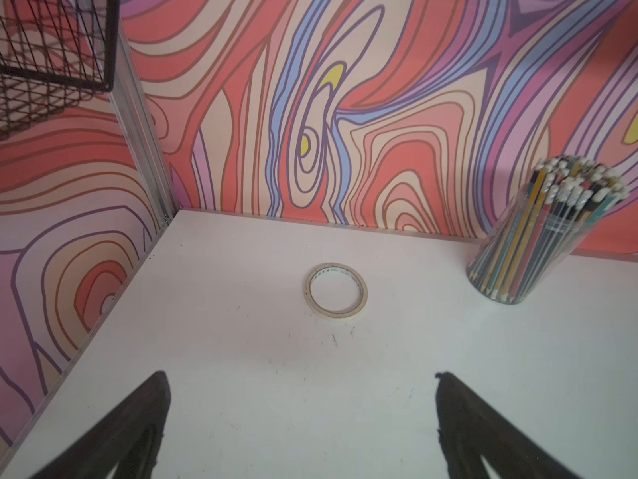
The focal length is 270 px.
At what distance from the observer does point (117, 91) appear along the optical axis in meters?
0.35

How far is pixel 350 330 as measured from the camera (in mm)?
360

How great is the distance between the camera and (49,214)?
0.29 m

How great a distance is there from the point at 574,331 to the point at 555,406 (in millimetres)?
127

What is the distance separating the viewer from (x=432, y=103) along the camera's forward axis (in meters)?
0.39

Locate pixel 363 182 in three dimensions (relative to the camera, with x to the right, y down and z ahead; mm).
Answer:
(75, -93, 470)

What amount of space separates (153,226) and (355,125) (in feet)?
1.31

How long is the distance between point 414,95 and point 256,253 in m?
0.32

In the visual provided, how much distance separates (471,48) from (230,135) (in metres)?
0.35

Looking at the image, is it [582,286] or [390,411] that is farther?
[582,286]

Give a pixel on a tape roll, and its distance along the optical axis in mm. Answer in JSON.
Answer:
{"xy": [334, 315], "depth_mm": 364}

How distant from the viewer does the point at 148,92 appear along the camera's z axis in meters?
0.39

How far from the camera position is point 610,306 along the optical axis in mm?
435

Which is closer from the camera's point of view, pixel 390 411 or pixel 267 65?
pixel 390 411

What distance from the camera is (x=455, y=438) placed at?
0.09 meters

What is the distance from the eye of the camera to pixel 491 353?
36.2 centimetres

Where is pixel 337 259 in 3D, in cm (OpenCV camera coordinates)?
(2.8, 3.1, 44.3)

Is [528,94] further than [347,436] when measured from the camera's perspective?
Yes
